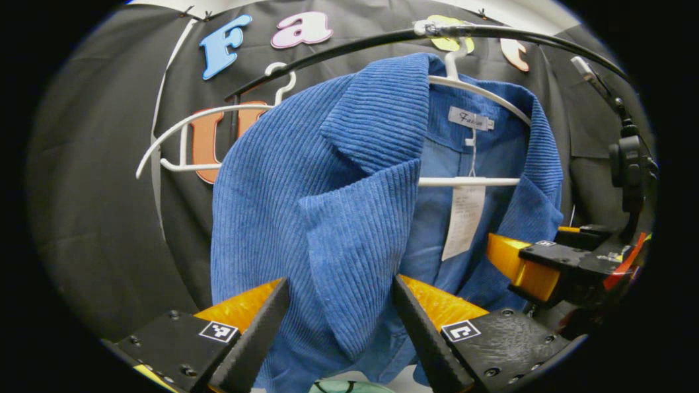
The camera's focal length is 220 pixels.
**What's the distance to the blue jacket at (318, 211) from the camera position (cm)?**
11.9 centimetres

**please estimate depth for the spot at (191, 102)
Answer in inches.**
20.0 inches

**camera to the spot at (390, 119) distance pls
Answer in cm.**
10.7 centimetres

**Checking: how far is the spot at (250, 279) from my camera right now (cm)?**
13.1 centimetres

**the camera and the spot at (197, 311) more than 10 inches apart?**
yep

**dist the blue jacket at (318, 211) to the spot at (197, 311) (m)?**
1.037 metres

